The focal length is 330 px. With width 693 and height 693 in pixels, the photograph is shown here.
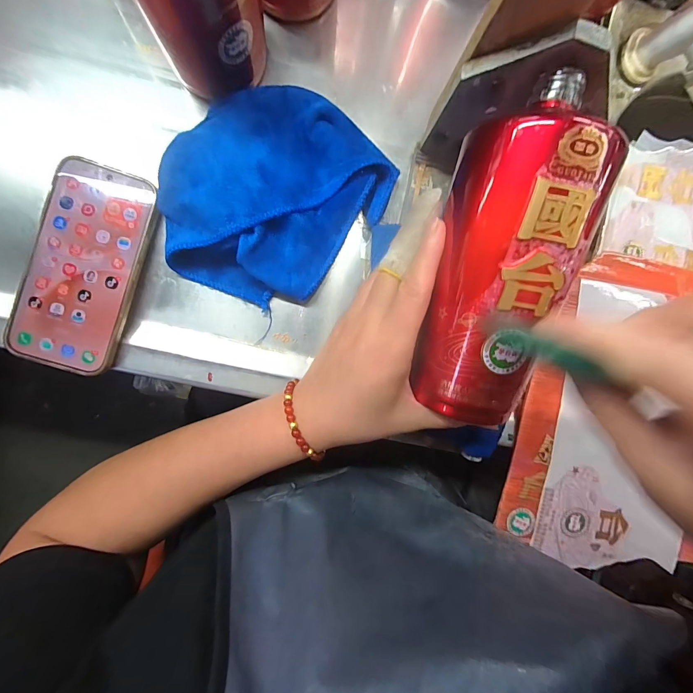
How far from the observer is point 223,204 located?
0.23 m

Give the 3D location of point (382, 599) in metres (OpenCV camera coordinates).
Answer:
(0.020, 0.140, 0.179)

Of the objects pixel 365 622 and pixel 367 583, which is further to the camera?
pixel 367 583

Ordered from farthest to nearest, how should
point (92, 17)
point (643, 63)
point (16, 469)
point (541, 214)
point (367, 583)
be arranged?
point (16, 469), point (643, 63), point (92, 17), point (367, 583), point (541, 214)

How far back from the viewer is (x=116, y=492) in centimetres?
23.4

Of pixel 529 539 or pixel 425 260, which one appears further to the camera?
pixel 529 539

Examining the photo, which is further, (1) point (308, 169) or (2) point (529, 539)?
(2) point (529, 539)

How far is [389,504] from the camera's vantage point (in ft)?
0.84

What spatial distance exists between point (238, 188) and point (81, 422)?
1.00 meters

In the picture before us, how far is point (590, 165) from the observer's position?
0.16m

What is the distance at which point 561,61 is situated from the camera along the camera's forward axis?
17.3cm

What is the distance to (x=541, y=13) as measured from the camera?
0.16m

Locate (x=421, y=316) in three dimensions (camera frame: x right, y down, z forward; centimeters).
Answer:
(4.6, -1.9, 20.0)

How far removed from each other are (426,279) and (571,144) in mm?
89

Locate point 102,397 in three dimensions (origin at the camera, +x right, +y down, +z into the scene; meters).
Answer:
(-0.687, 0.144, 0.905)

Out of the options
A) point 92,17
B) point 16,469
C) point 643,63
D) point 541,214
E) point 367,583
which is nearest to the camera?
point 541,214

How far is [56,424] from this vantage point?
877 mm

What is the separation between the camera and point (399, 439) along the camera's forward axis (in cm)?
27.5

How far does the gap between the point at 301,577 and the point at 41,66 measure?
1.347 feet

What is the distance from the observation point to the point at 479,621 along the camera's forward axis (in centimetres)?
17.6

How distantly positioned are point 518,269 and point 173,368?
0.855 feet

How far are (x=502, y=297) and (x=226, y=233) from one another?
19.1 centimetres

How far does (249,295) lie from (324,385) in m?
0.11
